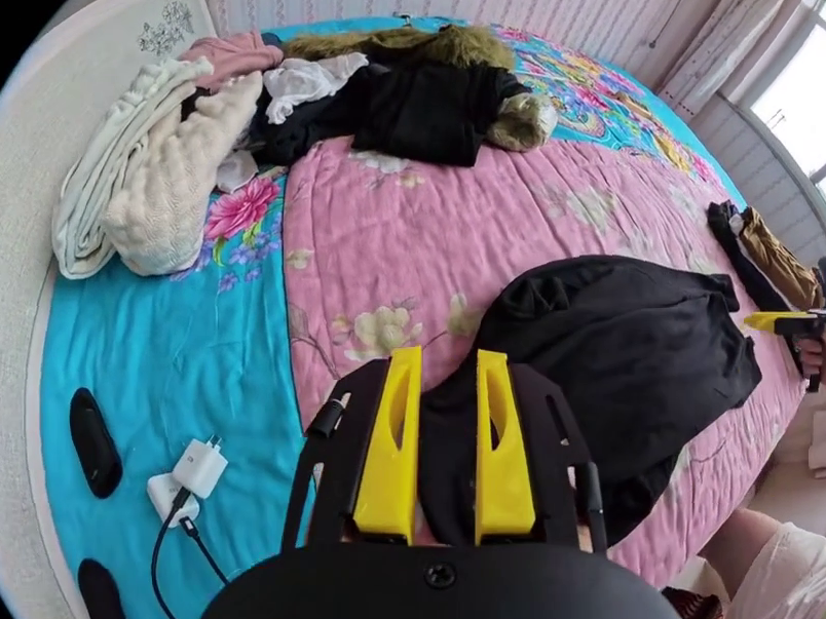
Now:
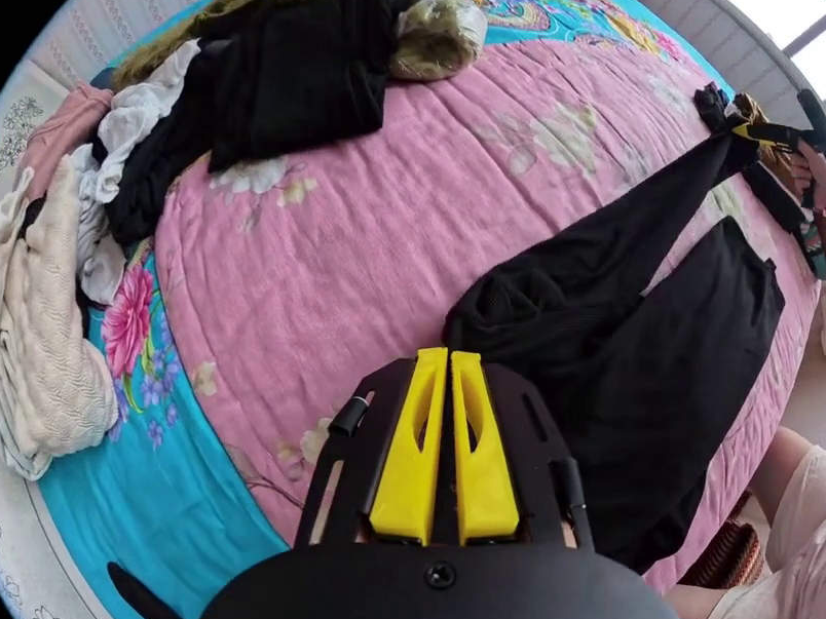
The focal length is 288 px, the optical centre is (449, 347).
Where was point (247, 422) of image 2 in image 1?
[319, 293]
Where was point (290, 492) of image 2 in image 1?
[327, 352]
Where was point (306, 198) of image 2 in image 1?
[416, 186]
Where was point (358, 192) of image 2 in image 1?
[449, 194]
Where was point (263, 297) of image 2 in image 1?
[369, 226]
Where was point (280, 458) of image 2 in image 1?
[333, 325]
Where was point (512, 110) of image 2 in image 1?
[558, 182]
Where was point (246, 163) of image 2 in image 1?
[378, 152]
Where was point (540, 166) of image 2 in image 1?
[567, 218]
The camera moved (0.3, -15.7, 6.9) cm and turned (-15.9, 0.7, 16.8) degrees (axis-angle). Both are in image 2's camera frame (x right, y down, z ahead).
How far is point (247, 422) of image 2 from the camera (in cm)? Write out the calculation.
In image 1: (319, 293)
Lens distortion: too large to triangulate
Estimated depth ≈ 20.4 cm
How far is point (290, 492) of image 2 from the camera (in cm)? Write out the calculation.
In image 1: (327, 352)
Lens distortion: too large to triangulate
Estimated depth ≈ 20.4 cm
